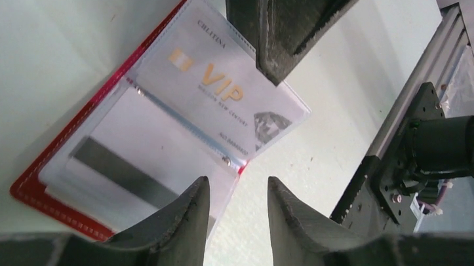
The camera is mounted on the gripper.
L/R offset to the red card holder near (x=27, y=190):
98 millimeters to the left
